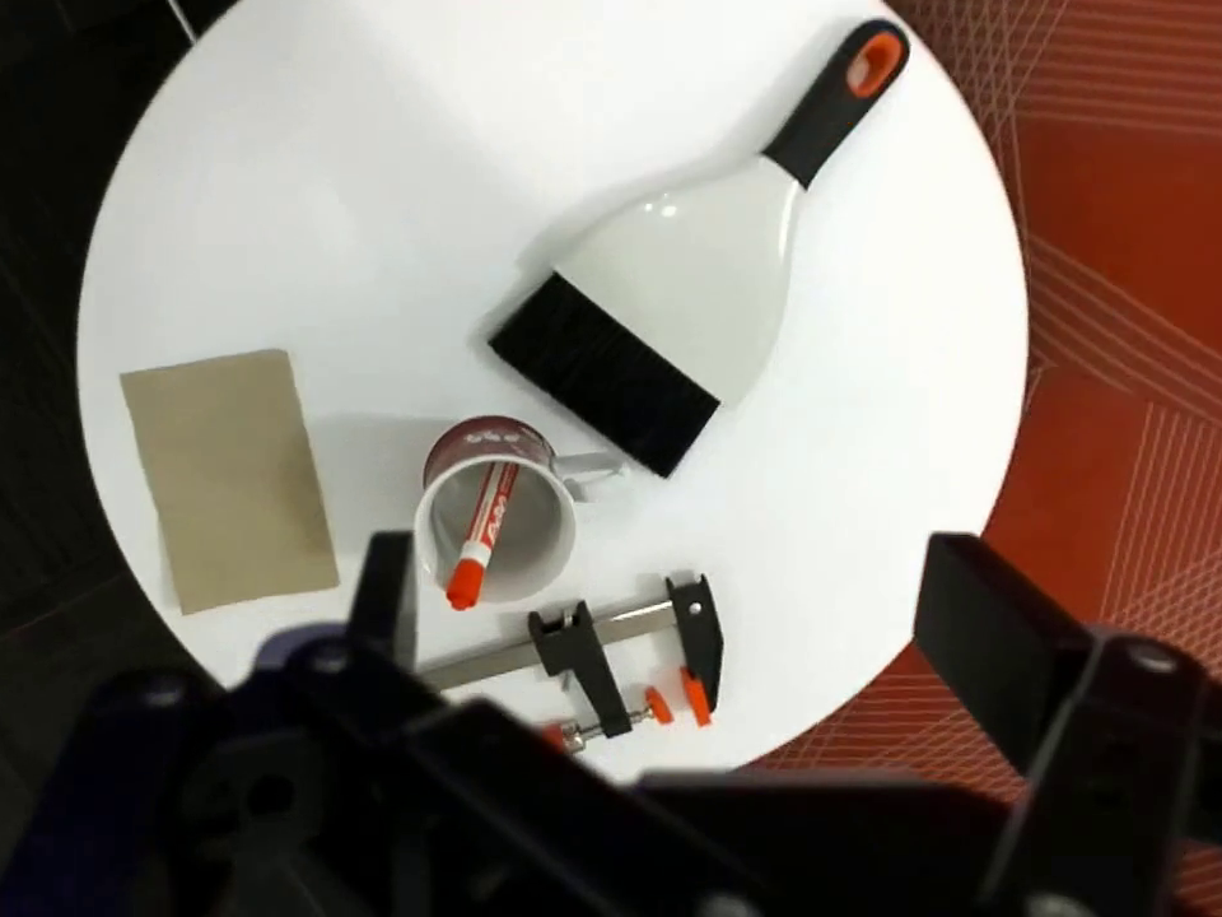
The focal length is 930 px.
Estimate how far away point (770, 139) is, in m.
0.556
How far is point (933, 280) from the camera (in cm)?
59.1
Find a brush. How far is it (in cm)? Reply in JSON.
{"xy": [606, 369], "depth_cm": 58.1}
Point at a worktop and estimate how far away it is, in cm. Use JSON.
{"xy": [239, 255], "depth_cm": 56.0}
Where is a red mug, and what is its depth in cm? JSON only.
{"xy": [488, 440], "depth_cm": 54.8}
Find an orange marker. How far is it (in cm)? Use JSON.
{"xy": [485, 536], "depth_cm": 53.4}
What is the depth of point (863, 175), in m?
0.568
